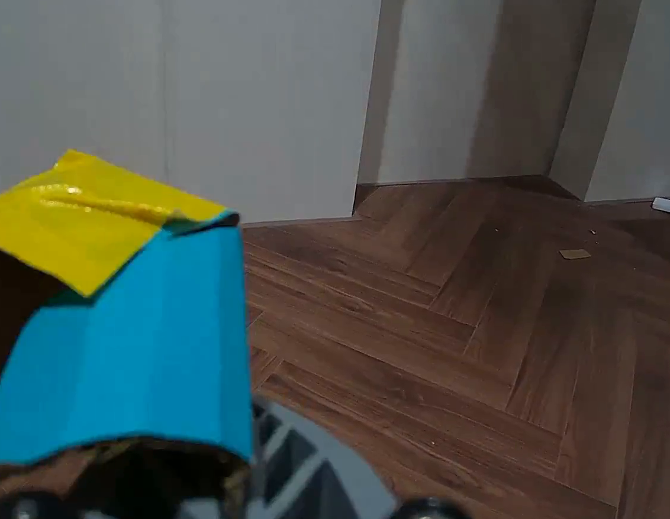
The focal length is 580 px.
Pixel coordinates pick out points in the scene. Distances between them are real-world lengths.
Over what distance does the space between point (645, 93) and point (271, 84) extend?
1.17 metres

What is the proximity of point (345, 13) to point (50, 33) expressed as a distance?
0.73 m

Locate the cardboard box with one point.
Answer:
(87, 310)

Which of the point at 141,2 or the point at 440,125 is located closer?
the point at 141,2

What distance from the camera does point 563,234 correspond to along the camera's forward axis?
1.68m

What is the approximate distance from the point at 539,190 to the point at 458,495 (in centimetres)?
128.5

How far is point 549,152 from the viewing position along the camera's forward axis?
2017 millimetres

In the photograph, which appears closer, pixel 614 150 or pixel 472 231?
pixel 472 231

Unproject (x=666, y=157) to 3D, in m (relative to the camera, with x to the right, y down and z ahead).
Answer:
(1.111, -0.331, 1.957)

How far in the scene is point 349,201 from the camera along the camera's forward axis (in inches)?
63.82

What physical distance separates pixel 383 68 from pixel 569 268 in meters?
0.73

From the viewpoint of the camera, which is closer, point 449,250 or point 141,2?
point 141,2

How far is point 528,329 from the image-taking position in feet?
4.21

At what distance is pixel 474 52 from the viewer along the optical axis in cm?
172.2

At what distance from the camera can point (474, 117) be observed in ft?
6.04

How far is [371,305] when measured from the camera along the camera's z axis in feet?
4.23

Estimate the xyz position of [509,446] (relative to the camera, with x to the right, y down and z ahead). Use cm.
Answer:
(29.7, 31.3, 99.7)

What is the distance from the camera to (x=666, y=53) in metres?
1.73
